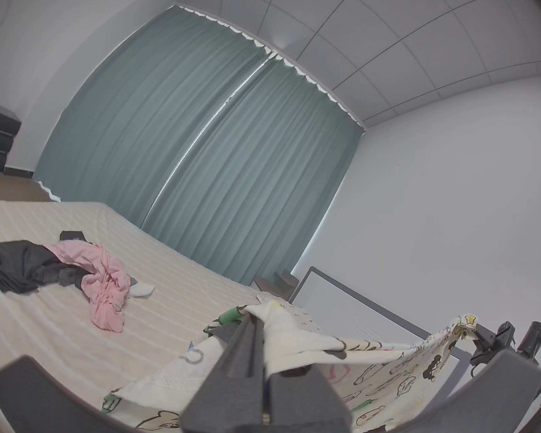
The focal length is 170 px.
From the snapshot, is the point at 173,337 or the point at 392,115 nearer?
the point at 173,337

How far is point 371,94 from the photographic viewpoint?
1631 mm

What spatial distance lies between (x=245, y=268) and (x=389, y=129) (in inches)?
92.24

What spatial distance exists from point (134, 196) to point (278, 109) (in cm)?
176.2

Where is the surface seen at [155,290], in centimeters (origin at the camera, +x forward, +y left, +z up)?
(65.8, 52.6, -33.8)

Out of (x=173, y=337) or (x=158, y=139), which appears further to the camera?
(x=158, y=139)

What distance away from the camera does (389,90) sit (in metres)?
1.428

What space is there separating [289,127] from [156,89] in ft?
4.924

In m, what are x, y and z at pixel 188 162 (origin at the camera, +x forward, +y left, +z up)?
(1.514, 0.778, 0.521)

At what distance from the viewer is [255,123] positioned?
1.695 metres

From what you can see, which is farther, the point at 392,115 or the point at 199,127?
the point at 392,115

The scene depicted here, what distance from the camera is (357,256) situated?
127.8cm

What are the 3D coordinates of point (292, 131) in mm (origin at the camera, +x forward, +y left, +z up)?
(1835, -253, 966)

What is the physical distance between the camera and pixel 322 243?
177.3 cm

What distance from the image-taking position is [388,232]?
1146 millimetres

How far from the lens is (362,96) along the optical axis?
5.678ft

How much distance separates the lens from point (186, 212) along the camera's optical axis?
1.543m

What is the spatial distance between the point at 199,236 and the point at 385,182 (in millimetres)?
1839

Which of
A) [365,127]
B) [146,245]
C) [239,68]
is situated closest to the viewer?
[146,245]

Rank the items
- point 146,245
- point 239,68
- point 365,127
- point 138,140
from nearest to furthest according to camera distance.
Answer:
point 146,245
point 138,140
point 239,68
point 365,127

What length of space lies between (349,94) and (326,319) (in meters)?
2.483

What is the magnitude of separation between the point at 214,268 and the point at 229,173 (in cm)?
97.1

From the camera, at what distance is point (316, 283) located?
147.6 cm
